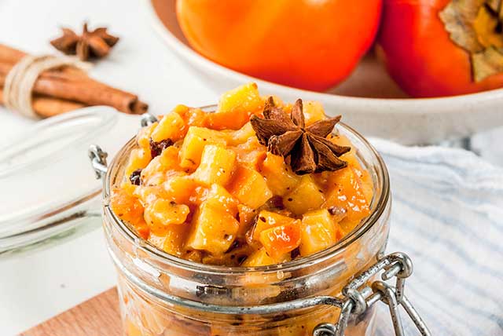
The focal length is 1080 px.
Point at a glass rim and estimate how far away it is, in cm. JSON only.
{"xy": [249, 270], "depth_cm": 30.1}
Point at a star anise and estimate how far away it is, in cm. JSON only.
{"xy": [299, 139], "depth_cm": 32.7}
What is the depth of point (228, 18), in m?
0.483
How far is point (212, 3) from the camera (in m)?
0.482
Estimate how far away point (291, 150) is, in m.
0.322
